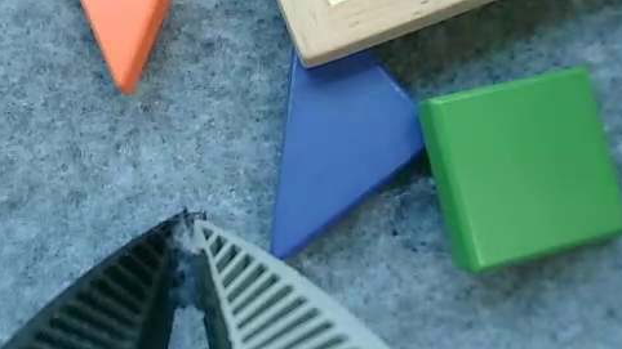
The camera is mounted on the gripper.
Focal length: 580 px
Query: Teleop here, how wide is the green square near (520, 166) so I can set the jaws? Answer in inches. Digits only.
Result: 1.4
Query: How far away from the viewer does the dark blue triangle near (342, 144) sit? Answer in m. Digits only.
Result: 0.125
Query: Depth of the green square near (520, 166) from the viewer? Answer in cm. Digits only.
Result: 11.2
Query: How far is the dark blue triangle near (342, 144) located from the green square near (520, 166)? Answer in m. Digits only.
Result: 0.034
